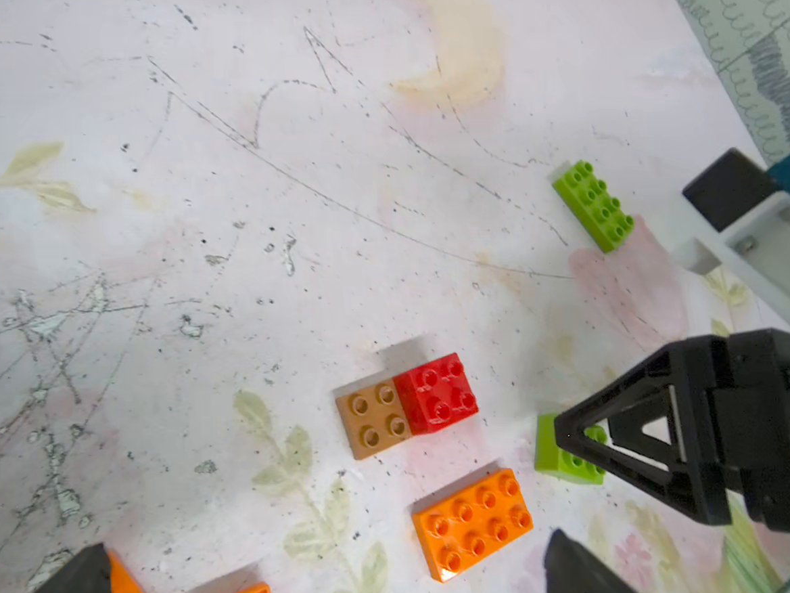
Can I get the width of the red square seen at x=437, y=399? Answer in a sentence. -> I'd say 3.6 cm.
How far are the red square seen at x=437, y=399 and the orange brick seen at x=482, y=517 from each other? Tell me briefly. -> About 6.9 cm apart.
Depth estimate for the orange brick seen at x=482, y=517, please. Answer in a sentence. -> It's about 24.3 cm away.
